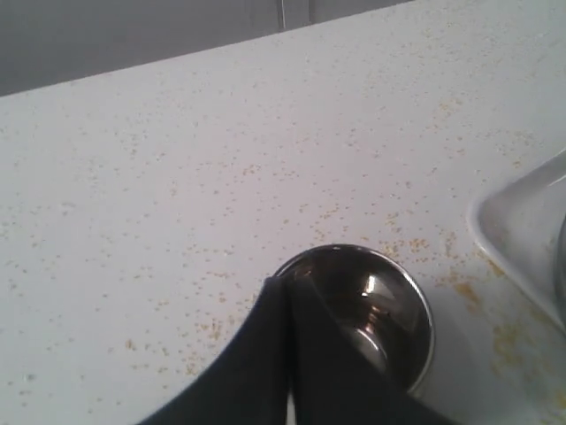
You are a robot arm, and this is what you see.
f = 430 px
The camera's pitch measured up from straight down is 35°.
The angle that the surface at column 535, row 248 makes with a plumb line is 89°.
